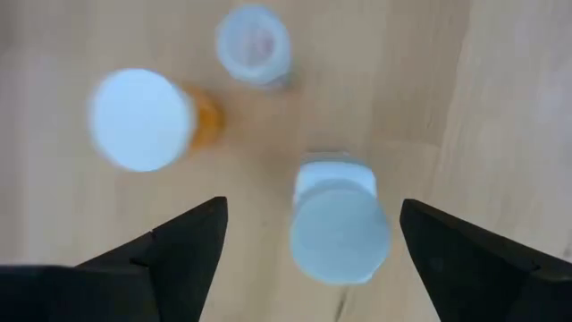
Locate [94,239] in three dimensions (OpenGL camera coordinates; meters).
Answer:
(-0.143, -0.055, -0.211)

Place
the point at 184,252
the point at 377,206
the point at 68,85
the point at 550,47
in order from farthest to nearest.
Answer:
1. the point at 68,85
2. the point at 550,47
3. the point at 377,206
4. the point at 184,252

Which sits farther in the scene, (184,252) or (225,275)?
(225,275)

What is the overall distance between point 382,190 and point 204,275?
13.7 cm

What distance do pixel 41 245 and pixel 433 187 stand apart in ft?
0.935

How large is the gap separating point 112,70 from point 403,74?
0.189 metres

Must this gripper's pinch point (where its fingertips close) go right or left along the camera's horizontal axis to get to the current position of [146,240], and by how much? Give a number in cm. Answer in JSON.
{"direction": "left", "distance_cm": 4.6}

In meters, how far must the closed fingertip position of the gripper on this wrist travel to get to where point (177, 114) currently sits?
0.073

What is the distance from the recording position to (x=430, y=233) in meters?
0.086

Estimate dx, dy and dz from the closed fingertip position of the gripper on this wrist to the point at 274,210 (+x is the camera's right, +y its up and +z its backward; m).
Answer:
(-0.020, -0.013, -0.088)

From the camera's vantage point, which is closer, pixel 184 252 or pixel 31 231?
pixel 184 252

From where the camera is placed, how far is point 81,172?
0.667 ft

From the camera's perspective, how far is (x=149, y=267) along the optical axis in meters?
0.061

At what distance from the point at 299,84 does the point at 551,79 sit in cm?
15.2

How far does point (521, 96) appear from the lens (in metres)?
0.176

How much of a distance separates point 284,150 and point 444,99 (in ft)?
0.345

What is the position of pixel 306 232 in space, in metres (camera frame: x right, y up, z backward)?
(0.007, -0.026, -0.110)

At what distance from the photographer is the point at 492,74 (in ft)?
0.574

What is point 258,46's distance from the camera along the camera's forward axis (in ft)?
0.414

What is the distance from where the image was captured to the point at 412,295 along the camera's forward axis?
200mm

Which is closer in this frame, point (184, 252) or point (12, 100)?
point (184, 252)

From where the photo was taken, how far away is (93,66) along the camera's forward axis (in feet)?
0.628

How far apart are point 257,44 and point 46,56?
0.165 metres

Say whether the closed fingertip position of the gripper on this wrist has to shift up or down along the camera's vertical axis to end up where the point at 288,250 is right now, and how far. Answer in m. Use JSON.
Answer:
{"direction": "down", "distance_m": 0.041}

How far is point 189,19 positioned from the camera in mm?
183

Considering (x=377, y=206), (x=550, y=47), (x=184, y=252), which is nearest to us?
(x=184, y=252)

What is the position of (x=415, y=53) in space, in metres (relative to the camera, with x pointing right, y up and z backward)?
(0.078, 0.068, -0.176)
